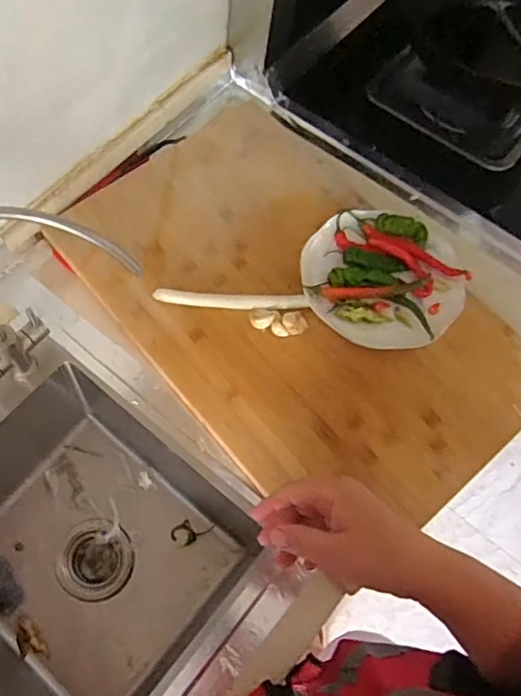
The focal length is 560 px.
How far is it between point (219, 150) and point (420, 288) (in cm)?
34.1

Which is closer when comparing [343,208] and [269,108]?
[343,208]

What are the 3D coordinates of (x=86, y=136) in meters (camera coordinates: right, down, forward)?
(-0.231, -0.276, 0.717)

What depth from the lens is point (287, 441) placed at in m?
0.651

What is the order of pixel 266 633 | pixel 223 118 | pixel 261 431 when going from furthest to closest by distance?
pixel 223 118
pixel 261 431
pixel 266 633

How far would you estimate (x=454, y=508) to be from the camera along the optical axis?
1.423 metres

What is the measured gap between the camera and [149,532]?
2.547ft

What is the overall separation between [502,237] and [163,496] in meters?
0.601

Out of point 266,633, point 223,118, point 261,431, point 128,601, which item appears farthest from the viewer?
point 223,118

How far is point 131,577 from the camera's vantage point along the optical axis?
754 millimetres

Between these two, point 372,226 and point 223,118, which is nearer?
point 372,226

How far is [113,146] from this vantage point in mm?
768

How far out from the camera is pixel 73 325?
2.307 ft

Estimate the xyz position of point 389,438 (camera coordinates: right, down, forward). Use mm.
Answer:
(145, 108, 668)

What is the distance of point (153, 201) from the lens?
759 millimetres

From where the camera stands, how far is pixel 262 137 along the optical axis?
2.747ft

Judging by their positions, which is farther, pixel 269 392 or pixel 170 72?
pixel 170 72

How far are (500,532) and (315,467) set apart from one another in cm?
94.8

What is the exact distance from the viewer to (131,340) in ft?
2.253

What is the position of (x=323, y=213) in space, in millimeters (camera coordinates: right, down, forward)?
(79, -179, 772)

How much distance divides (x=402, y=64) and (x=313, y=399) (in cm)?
54.1

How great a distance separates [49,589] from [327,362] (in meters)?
0.491

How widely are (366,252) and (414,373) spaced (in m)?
0.171
